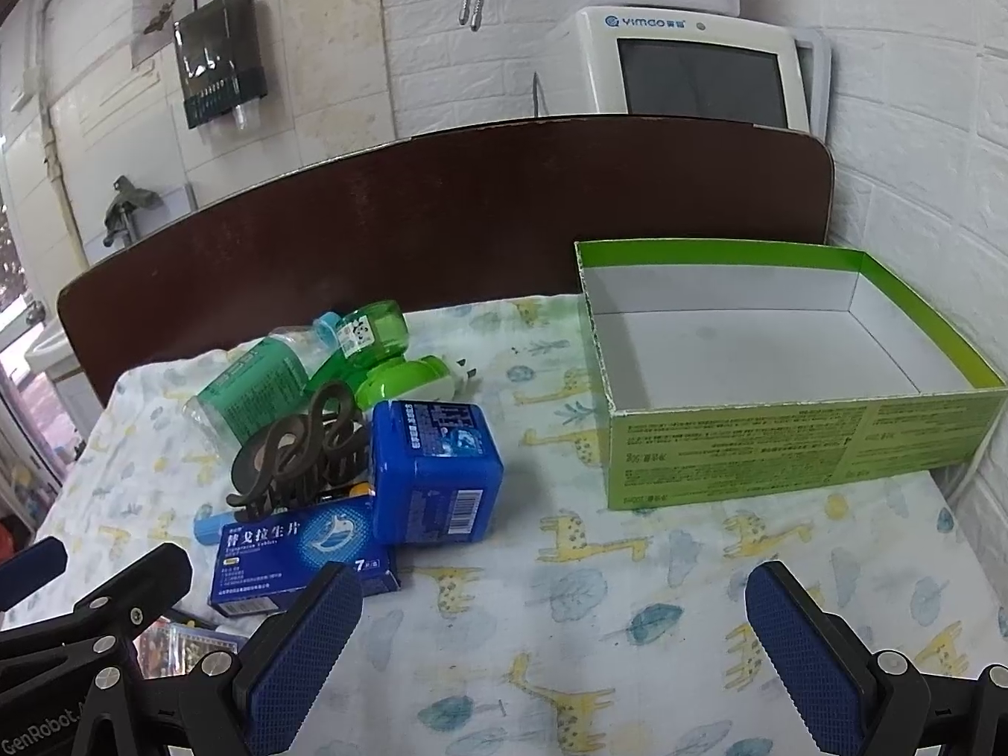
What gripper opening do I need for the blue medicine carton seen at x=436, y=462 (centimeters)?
Around 5.7 cm across.
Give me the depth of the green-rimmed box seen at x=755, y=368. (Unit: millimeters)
Its depth is about 317 mm.
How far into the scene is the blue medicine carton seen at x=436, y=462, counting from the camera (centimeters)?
It's roughly 18.9 cm from the lens.
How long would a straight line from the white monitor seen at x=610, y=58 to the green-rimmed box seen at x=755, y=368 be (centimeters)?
Best guess: 28.5 cm.
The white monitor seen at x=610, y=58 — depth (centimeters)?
It's 28.8 cm away.
